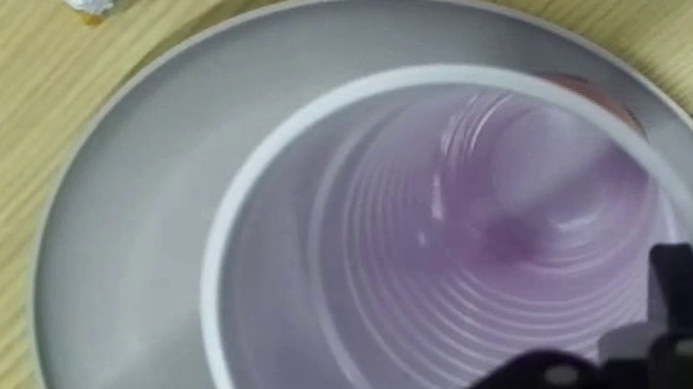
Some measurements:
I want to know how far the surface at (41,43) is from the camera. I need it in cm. The surface at (41,43) lies at roughly 33.4 cm from the camera.
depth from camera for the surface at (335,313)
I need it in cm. From the viewpoint of this photo, the surface at (335,313) is 20.3 cm away.
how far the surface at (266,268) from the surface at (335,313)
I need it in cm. The distance from the surface at (266,268) to the surface at (335,313) is 2.6 cm.
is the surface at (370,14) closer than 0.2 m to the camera No.
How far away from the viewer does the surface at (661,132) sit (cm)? The surface at (661,132) sits 28.6 cm from the camera.
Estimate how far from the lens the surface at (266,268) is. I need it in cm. The depth of the surface at (266,268) is 18.3 cm.
